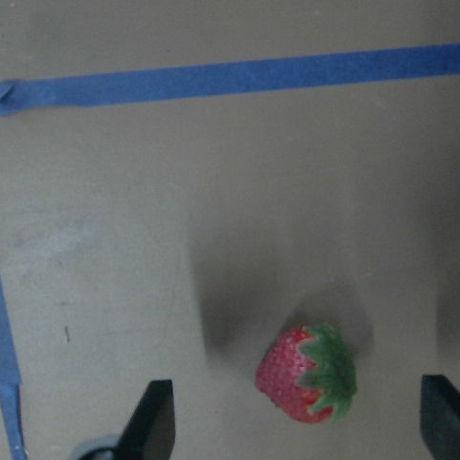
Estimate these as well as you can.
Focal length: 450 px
Please work out how wide the small red strawberry located at (305, 374) is. A rough figure will do.
=> 31 millimeters
